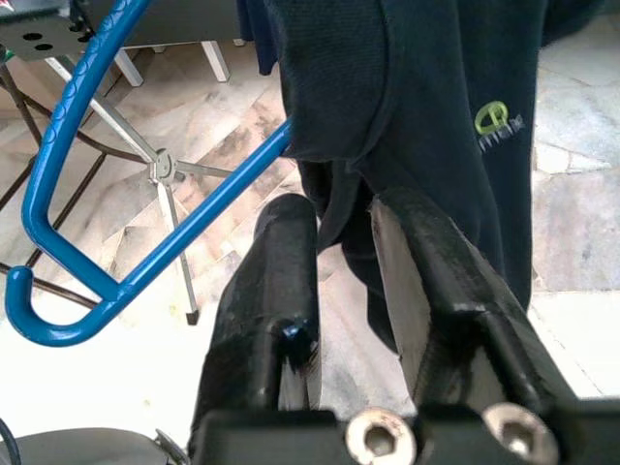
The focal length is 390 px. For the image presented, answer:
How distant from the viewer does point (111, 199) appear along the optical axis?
1.19m

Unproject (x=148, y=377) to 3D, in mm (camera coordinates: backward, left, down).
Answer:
(-848, 351, 324)

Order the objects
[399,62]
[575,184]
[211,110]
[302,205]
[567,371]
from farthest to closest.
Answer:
[211,110] → [575,184] → [567,371] → [399,62] → [302,205]

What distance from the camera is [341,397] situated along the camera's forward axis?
74.9 cm

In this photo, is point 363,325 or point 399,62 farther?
point 363,325

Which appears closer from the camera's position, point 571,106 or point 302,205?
point 302,205

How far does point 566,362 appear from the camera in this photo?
703mm

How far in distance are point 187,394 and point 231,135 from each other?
2.555 ft

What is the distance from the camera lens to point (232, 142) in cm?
122.1

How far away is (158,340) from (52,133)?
82.9 centimetres

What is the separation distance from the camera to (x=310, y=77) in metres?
0.12

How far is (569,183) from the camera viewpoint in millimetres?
910

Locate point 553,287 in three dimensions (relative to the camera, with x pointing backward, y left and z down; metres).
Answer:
(-0.785, -0.495, 0.118)

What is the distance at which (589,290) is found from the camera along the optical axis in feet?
2.52

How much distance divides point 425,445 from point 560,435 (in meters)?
0.02

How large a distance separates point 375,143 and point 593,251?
0.88 metres

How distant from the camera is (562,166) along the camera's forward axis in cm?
94.0
